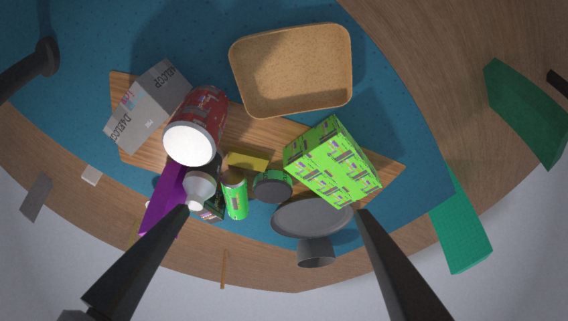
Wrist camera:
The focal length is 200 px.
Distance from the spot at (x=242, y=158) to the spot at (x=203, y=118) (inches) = 6
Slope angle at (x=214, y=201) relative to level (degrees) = 90
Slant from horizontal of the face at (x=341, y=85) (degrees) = 0
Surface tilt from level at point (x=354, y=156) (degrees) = 1
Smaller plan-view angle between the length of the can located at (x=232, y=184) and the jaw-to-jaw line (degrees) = 85
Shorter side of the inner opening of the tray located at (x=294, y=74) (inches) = 5
